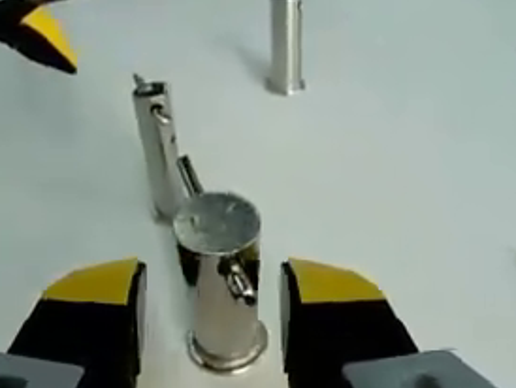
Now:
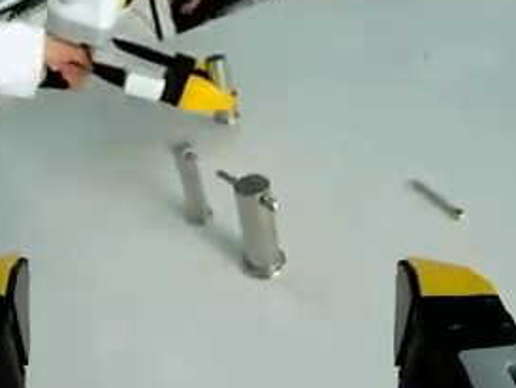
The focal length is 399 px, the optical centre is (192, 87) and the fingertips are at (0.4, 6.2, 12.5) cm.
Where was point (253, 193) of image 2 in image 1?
[212, 248]
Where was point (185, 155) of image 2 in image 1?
[151, 107]
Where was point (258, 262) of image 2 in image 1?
[213, 347]
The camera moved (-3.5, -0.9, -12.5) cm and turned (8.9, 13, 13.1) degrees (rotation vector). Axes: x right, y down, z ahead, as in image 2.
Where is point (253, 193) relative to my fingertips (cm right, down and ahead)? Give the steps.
In image 1: (212, 248)
Lens distortion: small
Without the rotation = (212, 248) rotated by (-8.9, -13, -13.1) degrees = (166, 327)
Parallax in y = 327 - 193 = 134 px
Pixels from centre = 327 - 87 = 240 px
Depth = (focal length * move down - pixels from centre * move ahead) / parallax = (399 * (-0.9) - 240 * (-12.5)) / 134 = (-359.1 - (-3000)) / 134 = 2640.9 / 134 = 19.7 cm
Right of the camera ~ 3.1 cm
Down from the camera ~ 5.4 cm
From the fingertips = (right, down, depth) - fingertips = (3.1, 5.4, 19.7) - (0.4, 6.2, 12.5) = (2.7, -0.8, 7.2) cm
Between the fingers? no
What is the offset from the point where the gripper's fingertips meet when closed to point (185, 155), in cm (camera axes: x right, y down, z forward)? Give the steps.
In image 1: (151, 107)
Lens distortion: small
Without the rotation = (151, 107) rotated by (-8.9, -13, -13.1) degrees = (68, 193)
Parallax in x = 68 - 185 = -117 px
Pixels from centre = 68 - 192 = -124 px
Depth = (focal length * move right - pixels from centre * move ahead) / parallax = (399 * (-3.5) - (-124) * (-12.5)) / (-117) = (-1396.5 - 1550) / (-117) = -2946.5 / (-117) = 25.2 cm
Right of the camera = (x - centre x) * depth / focal length = (185 - 192) * 25.2 / 399 = -0.4 cm
Down from the camera = (y - centre y) * depth / focal length = (155 - 87) * 25.2 / 399 = 4.3 cm
From the fingertips = (right, down, depth) - fingertips = (-0.4, 4.3, 25.2) - (0.4, 6.2, 12.5) = (-0.8, -1.9, 12.7) cm
Between the fingers? no
